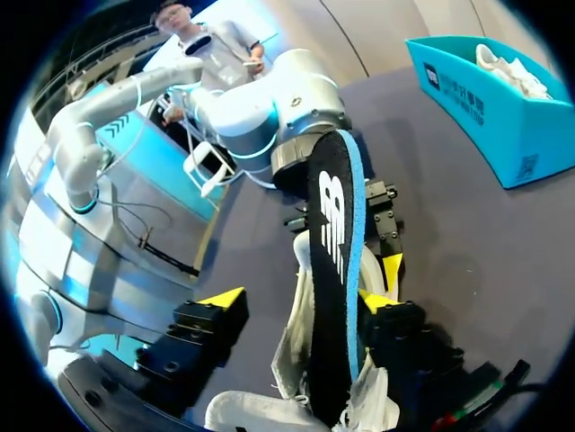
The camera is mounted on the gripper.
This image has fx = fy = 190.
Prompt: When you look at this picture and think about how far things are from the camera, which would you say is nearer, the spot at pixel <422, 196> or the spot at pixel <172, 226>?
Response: The nearer one is the spot at pixel <422, 196>.

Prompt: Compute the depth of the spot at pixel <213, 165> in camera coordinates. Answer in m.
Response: That's 2.31 metres.

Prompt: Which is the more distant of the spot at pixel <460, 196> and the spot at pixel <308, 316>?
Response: It would be the spot at pixel <460, 196>.

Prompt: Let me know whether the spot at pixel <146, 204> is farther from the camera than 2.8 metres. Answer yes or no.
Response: No.

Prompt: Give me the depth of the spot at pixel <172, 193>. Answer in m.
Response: It's 2.01 metres away.

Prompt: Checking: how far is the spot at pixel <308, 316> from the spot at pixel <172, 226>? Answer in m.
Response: Estimated: 2.40 metres.

